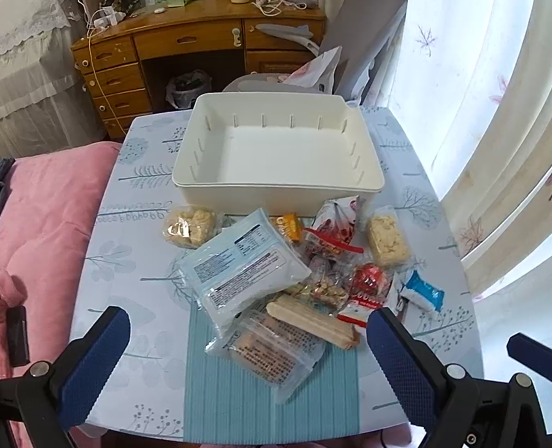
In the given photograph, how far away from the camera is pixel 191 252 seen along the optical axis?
1.314 ft

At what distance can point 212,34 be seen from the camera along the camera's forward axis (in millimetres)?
1002

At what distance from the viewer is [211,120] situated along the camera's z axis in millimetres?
565

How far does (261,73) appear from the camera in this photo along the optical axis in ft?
3.91

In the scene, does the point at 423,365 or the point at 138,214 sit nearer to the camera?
the point at 423,365

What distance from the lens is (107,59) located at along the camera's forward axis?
1.00 meters

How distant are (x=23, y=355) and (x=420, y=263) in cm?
86.1

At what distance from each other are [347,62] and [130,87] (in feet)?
3.48

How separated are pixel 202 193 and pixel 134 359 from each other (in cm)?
26.4

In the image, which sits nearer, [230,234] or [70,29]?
[230,234]

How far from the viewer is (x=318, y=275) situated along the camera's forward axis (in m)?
0.37

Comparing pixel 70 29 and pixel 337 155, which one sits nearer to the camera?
pixel 337 155

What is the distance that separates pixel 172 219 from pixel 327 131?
376 millimetres

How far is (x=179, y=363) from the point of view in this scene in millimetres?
335

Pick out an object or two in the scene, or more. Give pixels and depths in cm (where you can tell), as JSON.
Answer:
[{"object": "large pale-blue pouch", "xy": [243, 266], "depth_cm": 37.0}, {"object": "white bin", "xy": [367, 189], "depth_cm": 39.5}, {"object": "teal striped mat", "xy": [267, 403], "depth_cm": 31.4}, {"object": "tan wafer bar", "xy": [310, 323], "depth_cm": 33.0}, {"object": "clear biscuit packet", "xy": [270, 350]}, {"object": "bench", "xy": [422, 175], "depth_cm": 54.0}]

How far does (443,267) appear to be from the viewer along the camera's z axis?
1.406 feet

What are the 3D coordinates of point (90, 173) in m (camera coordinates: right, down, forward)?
(-0.520, -0.149, 0.670)

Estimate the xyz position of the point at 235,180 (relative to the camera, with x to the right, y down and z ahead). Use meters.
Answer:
(-0.073, -0.078, 0.504)
